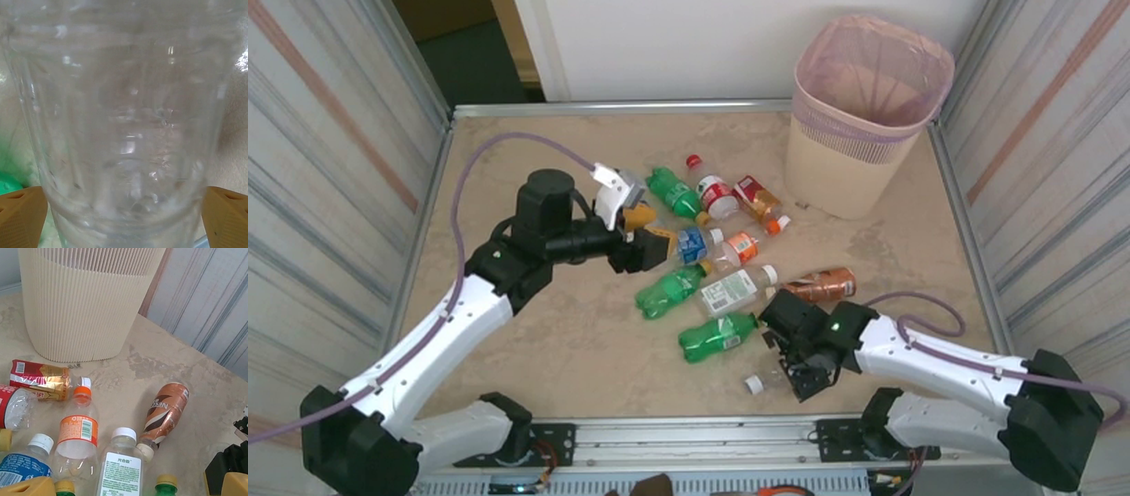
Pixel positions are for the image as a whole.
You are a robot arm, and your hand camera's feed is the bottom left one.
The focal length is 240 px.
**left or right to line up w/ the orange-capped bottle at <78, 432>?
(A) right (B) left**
B

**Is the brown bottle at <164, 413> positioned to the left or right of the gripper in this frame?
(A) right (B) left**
A

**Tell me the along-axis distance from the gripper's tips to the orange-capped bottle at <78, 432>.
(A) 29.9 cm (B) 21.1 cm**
B

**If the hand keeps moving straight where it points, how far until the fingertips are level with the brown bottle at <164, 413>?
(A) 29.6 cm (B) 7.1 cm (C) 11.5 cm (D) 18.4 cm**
A

